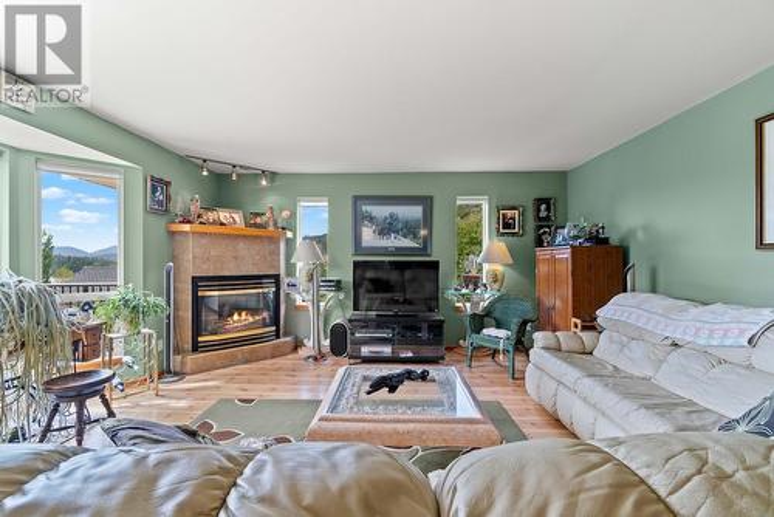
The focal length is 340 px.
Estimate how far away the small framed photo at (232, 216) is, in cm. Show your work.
Edge pixels: (218, 216), (244, 218)
Actual span ~ 32.8 cm
Span in pixels = sqrt((244 - 218)**2 + (218 - 216)**2) = 26 px
Distance from the camera = focal length * actual span / span in pixels = 340 * 32.8 / 26 = 428.9 cm
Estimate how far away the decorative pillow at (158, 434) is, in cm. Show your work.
Edge pixels: (104, 435), (206, 435)
Actual span ~ 29.0 cm
Span in pixels = 206 - 104 = 102 px
Distance from the camera = focal length * actual span / span in pixels = 340 * 29.0 / 102 = 96.7 cm
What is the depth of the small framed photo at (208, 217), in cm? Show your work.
Edge pixels: (197, 217), (218, 217)
Actual span ~ 26.0 cm
Span in pixels = 218 - 197 = 21 px
Distance from the camera = focal length * actual span / span in pixels = 340 * 26.0 / 21 = 421.0 cm
